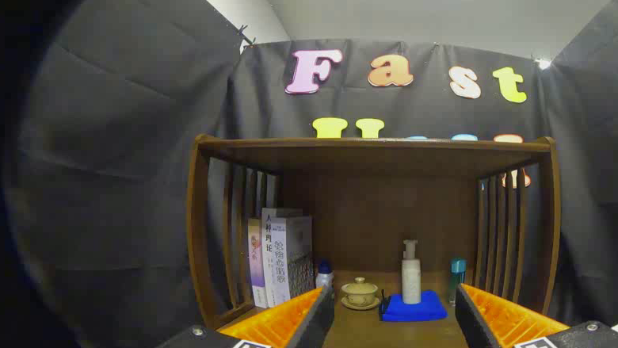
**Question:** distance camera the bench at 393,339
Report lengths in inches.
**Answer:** Roughly 14.2 in

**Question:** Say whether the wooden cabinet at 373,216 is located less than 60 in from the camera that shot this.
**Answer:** Yep

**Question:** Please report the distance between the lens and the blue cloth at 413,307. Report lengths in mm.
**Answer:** Roughly 457 mm

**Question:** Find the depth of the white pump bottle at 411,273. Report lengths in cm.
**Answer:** Roughly 50.3 cm

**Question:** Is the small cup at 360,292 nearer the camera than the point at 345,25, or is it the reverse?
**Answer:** The small cup at 360,292

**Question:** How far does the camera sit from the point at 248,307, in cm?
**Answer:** Roughly 49.9 cm

